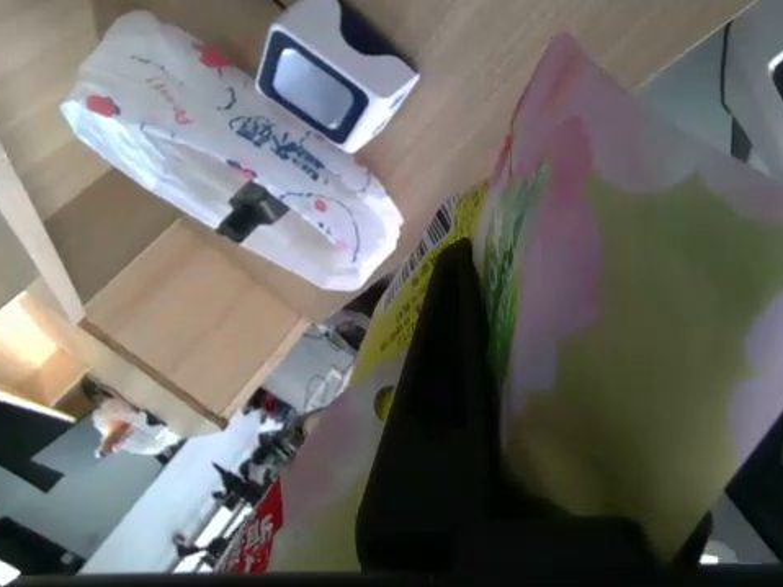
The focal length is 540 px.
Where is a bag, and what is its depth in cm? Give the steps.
Pixel: (165, 108)
Opposite edges: (94, 52), (376, 267)
Span in the image = sqrt((376 - 94)^2 + (267 - 52)^2) = 355 px
Physical span ≈ 33.9 cm
Depth = focal length * physical span / span in the image = 540 * 33.9 / 355 = 51.6 cm
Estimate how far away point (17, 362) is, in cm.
141.4
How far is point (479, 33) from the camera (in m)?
0.383
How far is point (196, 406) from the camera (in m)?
0.945
